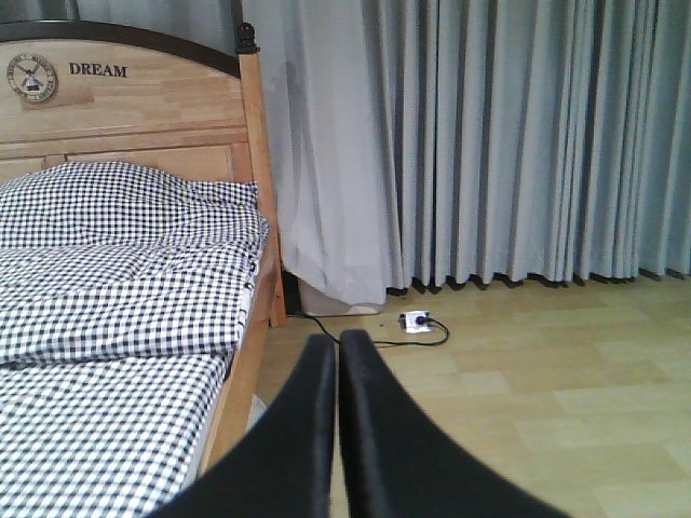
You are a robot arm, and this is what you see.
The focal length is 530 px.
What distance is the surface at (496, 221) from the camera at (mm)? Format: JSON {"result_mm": 2255}
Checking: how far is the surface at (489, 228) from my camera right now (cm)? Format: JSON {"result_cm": 224.1}
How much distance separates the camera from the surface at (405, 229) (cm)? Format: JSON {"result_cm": 222.9}
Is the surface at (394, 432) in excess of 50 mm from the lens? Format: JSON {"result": true}
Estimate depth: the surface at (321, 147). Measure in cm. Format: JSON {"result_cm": 197.8}
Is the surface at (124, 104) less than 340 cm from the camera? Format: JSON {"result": true}
